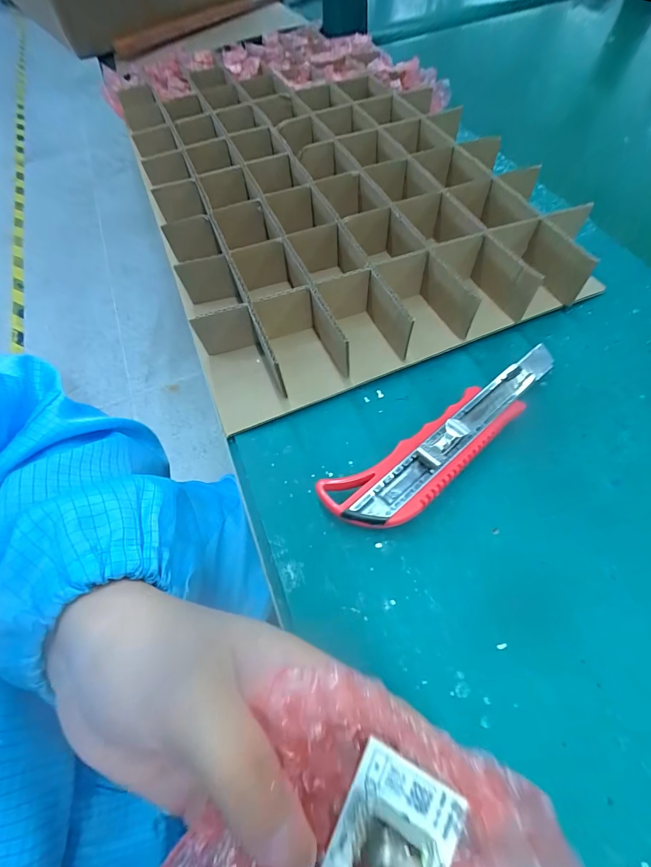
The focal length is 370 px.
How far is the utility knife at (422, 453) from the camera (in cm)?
23.1
